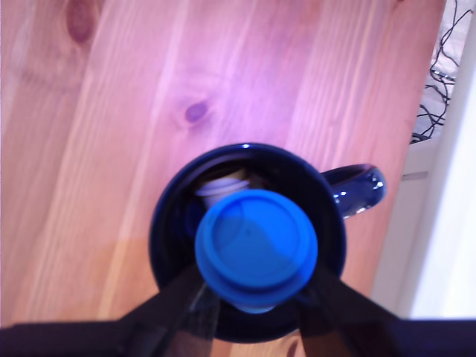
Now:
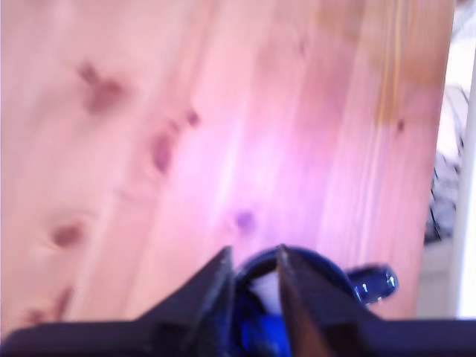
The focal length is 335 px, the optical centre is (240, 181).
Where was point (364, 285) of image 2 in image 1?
[344, 192]
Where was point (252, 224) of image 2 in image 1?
[207, 120]
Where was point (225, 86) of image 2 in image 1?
out of view
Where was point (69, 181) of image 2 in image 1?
out of view
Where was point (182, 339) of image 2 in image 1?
on the gripper
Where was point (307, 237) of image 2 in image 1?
[274, 137]
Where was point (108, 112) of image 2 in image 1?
out of view
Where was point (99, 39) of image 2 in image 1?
out of view
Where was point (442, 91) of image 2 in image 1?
out of view
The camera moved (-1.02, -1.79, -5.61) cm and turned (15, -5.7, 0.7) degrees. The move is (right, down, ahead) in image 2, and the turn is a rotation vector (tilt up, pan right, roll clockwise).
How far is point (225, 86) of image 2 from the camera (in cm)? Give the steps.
In image 1: out of view, so can't triangulate
Estimated depth ≈ 30.9 cm
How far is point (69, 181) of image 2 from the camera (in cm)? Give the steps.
In image 1: out of view, so can't triangulate
Estimated depth ≈ 29.1 cm
